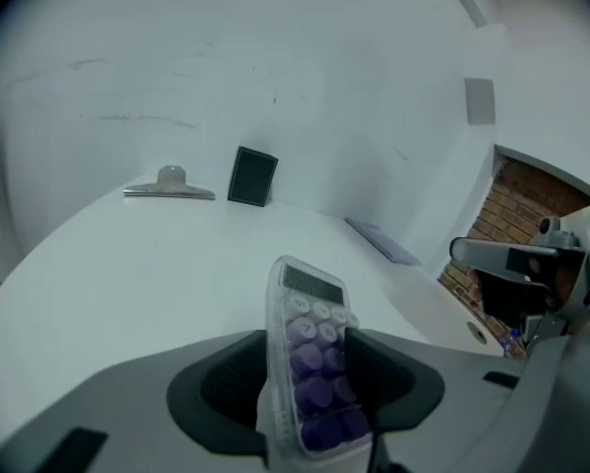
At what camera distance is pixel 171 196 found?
1.008 ft

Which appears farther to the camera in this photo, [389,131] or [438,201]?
[438,201]

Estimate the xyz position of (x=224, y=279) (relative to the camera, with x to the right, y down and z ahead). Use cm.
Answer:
(-8.4, 5.0, 18.6)

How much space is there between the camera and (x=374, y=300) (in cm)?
24.1

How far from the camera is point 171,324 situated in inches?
4.64

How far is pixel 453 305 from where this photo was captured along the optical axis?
1.038 feet

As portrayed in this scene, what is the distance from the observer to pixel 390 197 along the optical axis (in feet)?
2.07

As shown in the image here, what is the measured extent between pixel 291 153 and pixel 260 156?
0.14 m

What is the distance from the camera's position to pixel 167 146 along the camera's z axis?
1.171ft

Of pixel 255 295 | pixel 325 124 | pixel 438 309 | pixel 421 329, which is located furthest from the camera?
pixel 325 124

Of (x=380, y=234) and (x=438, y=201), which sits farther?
(x=438, y=201)

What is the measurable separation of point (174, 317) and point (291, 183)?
1.484 ft

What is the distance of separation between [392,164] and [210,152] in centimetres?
61.2

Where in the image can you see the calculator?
(311, 357)

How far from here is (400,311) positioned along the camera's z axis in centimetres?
23.4

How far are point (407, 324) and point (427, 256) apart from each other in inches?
29.29

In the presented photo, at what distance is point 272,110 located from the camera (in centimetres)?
38.7

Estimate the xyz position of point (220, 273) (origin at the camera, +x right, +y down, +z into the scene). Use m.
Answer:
(-0.091, 0.043, 0.193)
